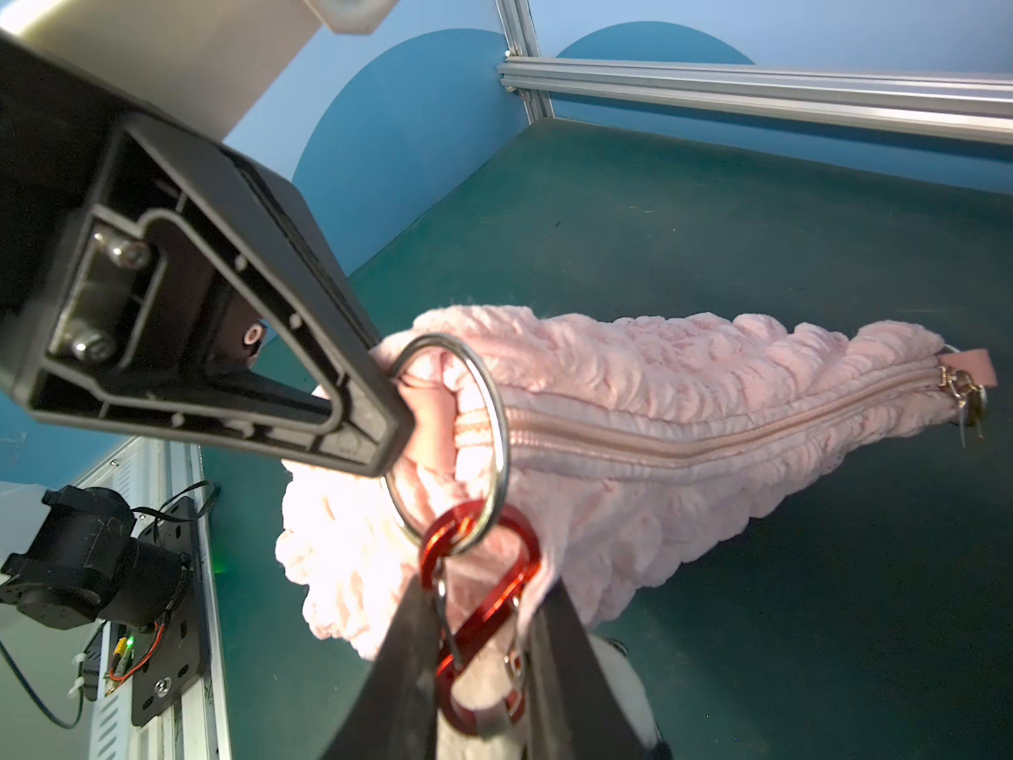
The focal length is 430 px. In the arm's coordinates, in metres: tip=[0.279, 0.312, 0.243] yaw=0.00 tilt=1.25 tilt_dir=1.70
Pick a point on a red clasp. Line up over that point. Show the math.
Red clasp: pixel (484, 721)
Spot straight below the gripper: (462, 606)
Offset right in the image ≈ 0.011 m
Offset up in the image ≈ -0.021 m
Image right, in the arm's axes = (cos(yaw), sin(yaw)) = (cos(0.00), sin(0.00)) = (1.000, 0.000)
Image up, in the arm's axes = (-sin(yaw), cos(yaw)) = (0.000, 1.000)
Move = offset right · image right + offset up · image up = 0.011 · (1.000, 0.000) + (-0.021) · (0.000, 1.000) = (0.011, -0.021) m
New position = tip + move = (0.279, 0.312) + (0.011, -0.021) = (0.290, 0.291) m
Distance to move = √(0.011² + (-0.021)²) = 0.024 m
Lined up before the move (within 0.02 m)? 0.024 ≥ 0.02, so no
